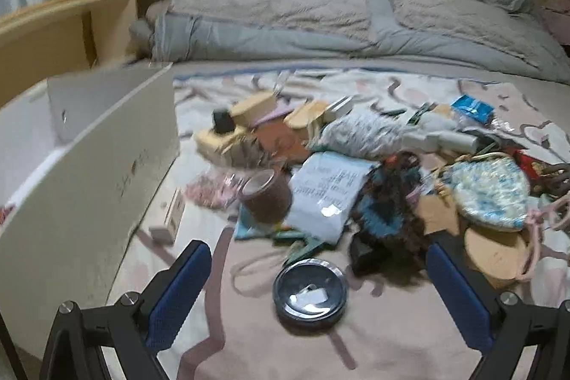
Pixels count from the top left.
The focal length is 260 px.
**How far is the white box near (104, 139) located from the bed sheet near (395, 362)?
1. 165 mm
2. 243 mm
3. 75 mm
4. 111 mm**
2

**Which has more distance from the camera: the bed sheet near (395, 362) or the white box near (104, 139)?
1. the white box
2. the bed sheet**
1

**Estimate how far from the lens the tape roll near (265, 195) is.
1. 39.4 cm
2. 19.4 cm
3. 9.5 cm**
2

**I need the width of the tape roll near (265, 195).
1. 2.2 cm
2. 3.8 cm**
2

